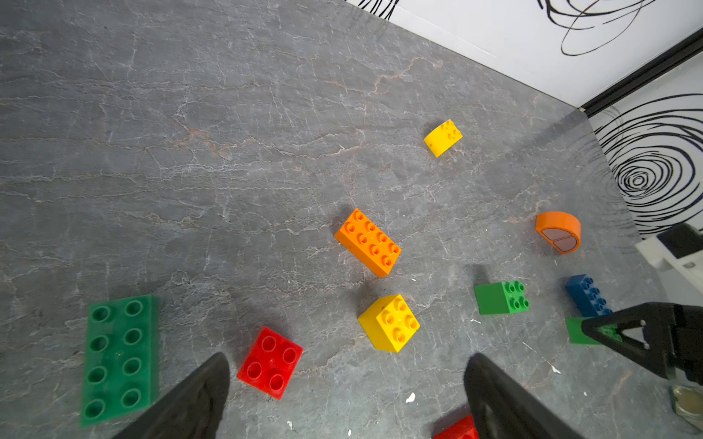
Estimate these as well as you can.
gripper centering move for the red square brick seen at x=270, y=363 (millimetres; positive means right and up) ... -51, -61
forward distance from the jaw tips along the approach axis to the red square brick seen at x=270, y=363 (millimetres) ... 42
